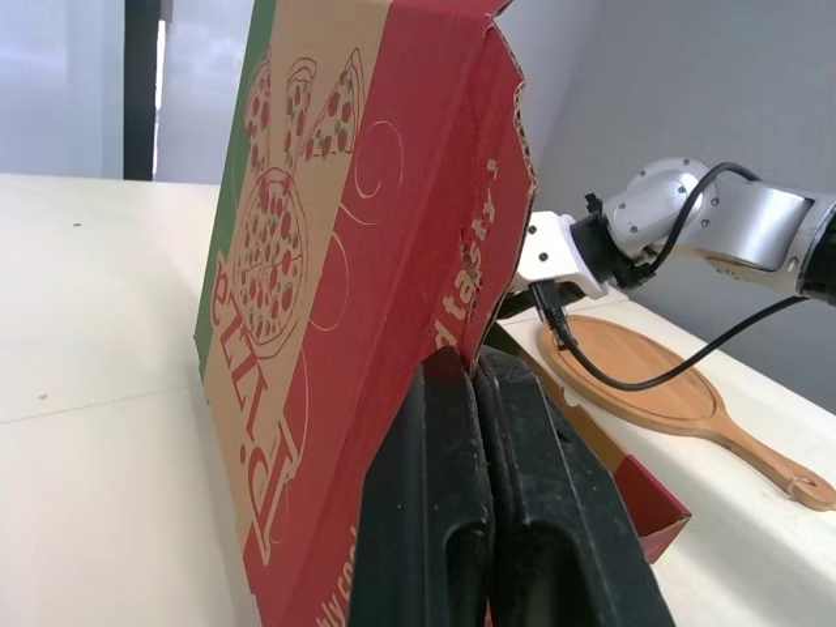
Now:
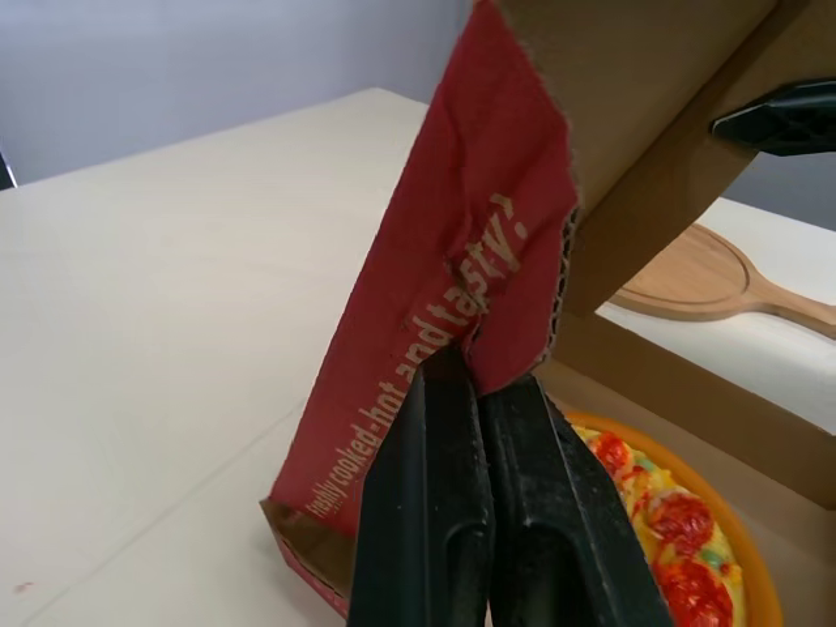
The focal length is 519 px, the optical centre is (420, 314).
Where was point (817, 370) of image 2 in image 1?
[743, 499]
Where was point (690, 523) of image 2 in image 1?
hidden
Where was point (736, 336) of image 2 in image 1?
[677, 449]
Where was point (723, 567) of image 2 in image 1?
hidden
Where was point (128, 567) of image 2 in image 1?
[96, 412]
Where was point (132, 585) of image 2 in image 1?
[92, 423]
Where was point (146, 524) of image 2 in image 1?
[121, 394]
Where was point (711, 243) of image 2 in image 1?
[692, 377]
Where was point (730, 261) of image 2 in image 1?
[703, 395]
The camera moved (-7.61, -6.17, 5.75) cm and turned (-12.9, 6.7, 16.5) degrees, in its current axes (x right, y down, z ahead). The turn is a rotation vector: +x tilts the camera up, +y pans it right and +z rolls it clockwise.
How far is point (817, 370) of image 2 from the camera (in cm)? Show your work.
Same point in image 1: (743, 499)
Lens distortion: small
Without the rotation = (743, 499) rotated by (12.9, -6.7, -16.5) degrees = (675, 289)
Parallax in x = 675 - 817 = -142 px
Pixels from centre = 675 - 420 = 255 px
Depth = (focal length * move right - pixels from centre * move ahead) / parallax = (519 * (-7.61) - 255 * 5.75) / (-142) = (-3949.59 - 1466.25) / (-142) = -5415.84 / (-142) = 38.1 cm
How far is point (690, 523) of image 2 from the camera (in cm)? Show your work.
Same point in image 1: hidden, so can't triangulate
Depth by eye: about 23.2 cm
